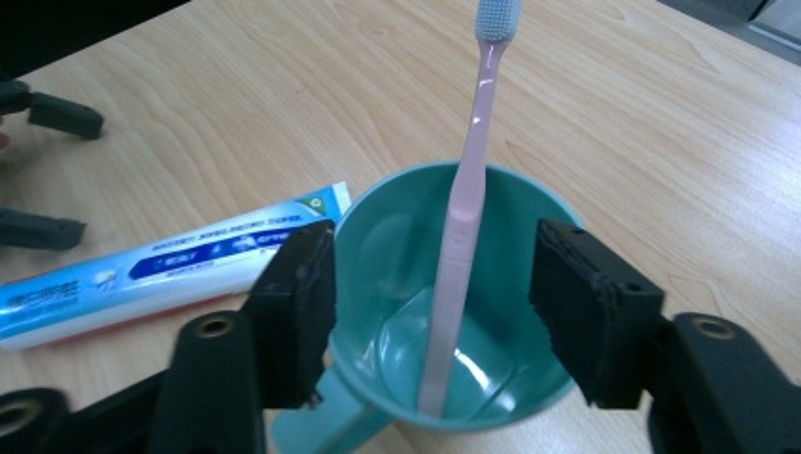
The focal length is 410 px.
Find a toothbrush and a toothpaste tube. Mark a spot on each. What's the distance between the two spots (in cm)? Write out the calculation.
Toothbrush: at (429, 398), depth ~ 16.2 cm
Toothpaste tube: at (204, 265), depth ~ 21.4 cm
Offset across the image ~ 12.3 cm
Depth offset = 21.4 - 16.2 = 5.2 cm
Straight-line distance = sqrt(offset across the image**2 + depth offset**2) = sqrt(12.3**2 + 5.2**2) = 13.4 cm
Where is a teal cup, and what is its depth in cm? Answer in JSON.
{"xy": [388, 263], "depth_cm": 17.4}
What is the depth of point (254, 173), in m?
0.28
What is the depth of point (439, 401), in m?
0.16
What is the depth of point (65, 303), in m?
0.20
